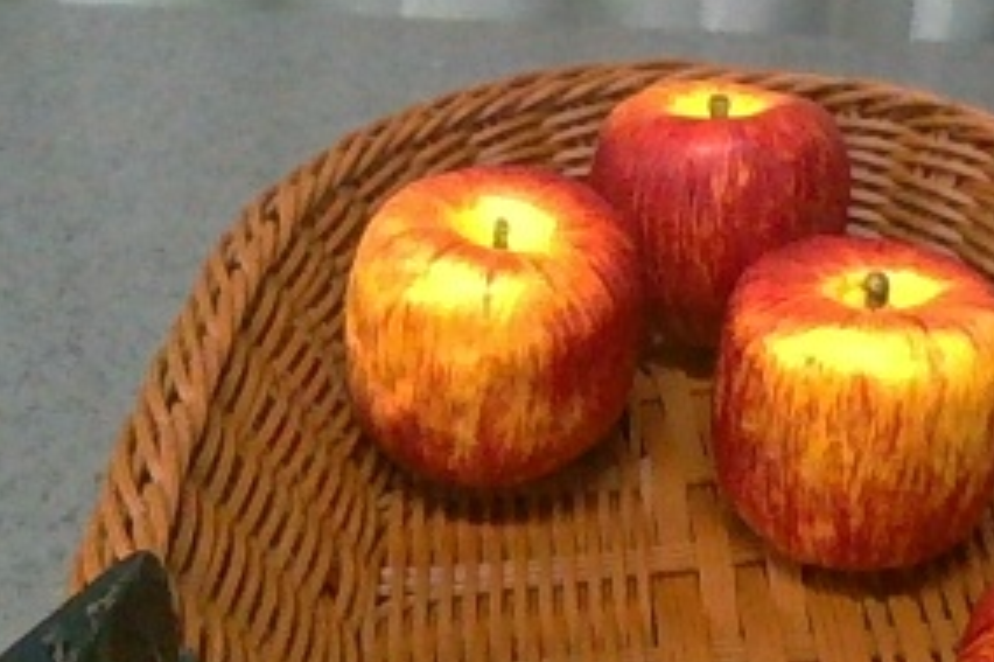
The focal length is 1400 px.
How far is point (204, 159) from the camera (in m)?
0.511
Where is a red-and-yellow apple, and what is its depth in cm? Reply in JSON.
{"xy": [873, 355], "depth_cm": 28.0}
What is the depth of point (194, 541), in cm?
24.7
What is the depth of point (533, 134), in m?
0.410
